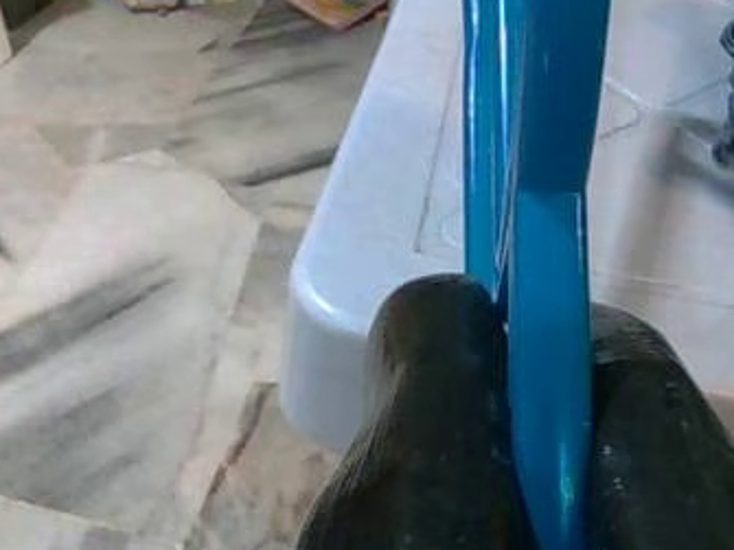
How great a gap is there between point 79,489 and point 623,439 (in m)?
1.070

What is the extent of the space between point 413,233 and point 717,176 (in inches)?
4.06

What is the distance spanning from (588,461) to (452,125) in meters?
0.223

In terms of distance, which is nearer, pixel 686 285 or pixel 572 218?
pixel 572 218

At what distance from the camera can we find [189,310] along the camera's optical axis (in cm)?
128.4

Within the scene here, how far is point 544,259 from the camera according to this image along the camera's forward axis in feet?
0.239

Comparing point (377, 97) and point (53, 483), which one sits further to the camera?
point (53, 483)

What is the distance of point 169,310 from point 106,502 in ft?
1.049

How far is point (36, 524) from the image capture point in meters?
1.016

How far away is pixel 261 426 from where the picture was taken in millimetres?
1135

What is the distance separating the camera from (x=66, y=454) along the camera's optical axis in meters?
1.087

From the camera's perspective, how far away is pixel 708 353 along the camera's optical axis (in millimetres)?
201

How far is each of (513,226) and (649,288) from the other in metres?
0.156

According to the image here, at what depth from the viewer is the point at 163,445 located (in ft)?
3.624

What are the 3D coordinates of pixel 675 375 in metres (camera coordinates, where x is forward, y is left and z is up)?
(0.071, -0.025, -0.008)

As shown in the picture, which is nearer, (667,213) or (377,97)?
(667,213)

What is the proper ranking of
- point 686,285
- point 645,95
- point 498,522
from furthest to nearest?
1. point 645,95
2. point 686,285
3. point 498,522

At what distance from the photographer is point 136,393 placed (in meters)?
1.166

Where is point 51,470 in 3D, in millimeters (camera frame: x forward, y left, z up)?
(1070, 357, -224)

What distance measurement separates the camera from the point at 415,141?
27.0cm

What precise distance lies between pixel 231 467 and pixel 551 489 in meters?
1.056

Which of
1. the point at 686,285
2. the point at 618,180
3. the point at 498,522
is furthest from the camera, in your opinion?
the point at 618,180

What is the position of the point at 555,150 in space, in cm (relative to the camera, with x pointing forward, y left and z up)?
(7.6, -1.6, 1.1)
